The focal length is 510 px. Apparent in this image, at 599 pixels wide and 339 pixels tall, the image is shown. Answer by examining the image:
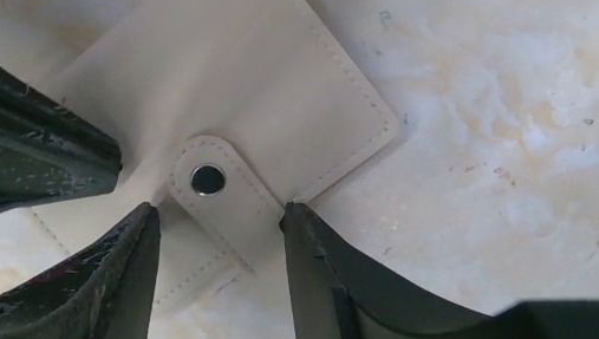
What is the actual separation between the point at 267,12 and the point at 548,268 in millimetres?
119

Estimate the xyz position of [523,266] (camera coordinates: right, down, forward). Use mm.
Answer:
(70, 30, 171)

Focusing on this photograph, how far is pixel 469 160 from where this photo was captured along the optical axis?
0.537ft

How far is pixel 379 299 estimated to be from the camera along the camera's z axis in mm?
82

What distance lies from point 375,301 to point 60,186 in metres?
0.087

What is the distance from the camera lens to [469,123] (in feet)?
0.529

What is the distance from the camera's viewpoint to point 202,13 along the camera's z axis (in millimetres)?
152

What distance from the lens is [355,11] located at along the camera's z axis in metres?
0.153

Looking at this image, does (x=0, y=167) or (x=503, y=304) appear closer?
(x=0, y=167)

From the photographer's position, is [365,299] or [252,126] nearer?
[365,299]

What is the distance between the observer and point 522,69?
0.159 m

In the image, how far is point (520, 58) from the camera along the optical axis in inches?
6.21

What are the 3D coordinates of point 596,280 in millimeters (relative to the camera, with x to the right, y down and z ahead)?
(92, 34, 173)

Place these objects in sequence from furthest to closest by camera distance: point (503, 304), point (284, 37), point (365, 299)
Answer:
1. point (503, 304)
2. point (284, 37)
3. point (365, 299)

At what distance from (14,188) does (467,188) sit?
0.130 metres

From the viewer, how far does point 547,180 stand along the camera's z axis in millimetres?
166

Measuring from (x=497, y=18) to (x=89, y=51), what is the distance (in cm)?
12.2

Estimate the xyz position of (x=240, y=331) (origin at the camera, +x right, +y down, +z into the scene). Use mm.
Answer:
(-20, 54, 172)

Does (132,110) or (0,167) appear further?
(132,110)

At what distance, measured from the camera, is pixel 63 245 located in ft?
0.535

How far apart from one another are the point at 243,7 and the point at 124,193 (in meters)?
0.069

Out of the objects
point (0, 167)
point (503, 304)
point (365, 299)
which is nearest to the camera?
point (365, 299)

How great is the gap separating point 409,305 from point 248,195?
0.084 m
